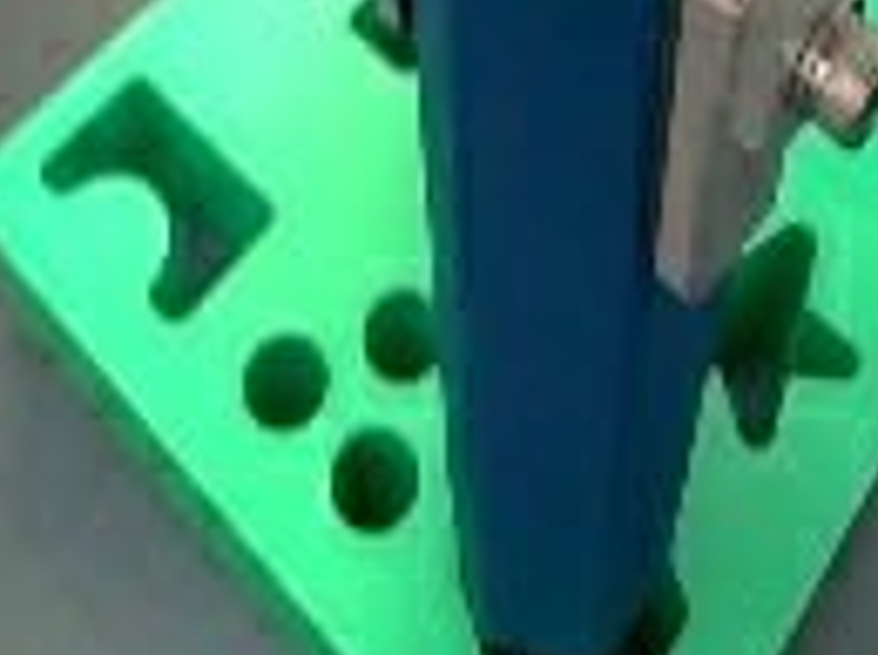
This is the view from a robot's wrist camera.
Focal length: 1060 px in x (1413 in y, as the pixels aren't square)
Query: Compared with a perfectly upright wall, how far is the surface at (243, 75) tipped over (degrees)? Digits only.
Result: 90
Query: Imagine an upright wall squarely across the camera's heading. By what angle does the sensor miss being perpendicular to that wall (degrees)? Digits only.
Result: 32
